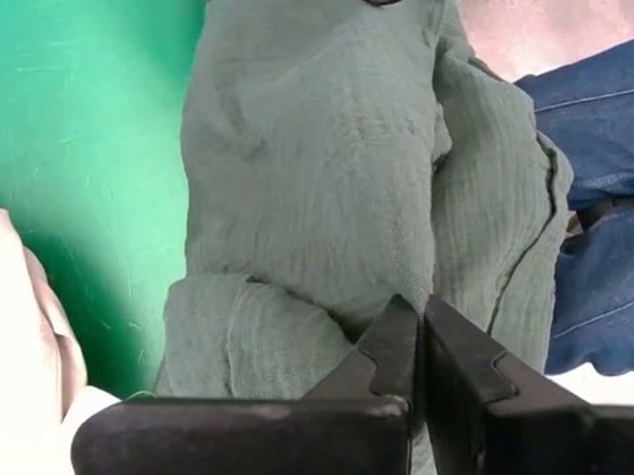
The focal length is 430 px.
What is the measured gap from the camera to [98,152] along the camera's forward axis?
311mm

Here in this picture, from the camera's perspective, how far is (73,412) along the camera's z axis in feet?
0.807

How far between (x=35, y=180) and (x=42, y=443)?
168mm

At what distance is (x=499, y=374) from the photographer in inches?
2.48

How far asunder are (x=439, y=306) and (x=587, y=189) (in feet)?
1.612

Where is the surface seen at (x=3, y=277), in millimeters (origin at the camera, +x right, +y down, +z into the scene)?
(-155, 20, 228)

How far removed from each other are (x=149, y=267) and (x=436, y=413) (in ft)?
0.825

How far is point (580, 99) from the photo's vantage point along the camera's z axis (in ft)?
1.499

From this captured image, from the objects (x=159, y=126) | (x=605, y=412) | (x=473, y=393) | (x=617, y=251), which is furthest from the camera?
(x=617, y=251)

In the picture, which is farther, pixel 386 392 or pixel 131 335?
pixel 131 335

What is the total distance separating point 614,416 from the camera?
3.2cm

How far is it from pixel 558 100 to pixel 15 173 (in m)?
0.514

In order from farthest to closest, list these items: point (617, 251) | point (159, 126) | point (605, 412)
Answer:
1. point (617, 251)
2. point (159, 126)
3. point (605, 412)

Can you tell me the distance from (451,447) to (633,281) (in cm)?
46.7

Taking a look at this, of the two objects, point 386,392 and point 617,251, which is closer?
point 386,392

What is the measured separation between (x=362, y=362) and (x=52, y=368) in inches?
8.97

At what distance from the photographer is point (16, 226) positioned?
29.7cm

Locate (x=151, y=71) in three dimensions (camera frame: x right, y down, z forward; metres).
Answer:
(-0.120, -0.121, 0.325)

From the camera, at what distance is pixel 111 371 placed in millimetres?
277

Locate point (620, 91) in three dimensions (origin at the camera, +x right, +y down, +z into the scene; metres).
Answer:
(0.345, -0.167, 0.451)

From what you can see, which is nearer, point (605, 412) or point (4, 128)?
point (605, 412)

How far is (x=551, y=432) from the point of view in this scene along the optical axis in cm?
3.8

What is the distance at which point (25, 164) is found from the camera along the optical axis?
30.7cm
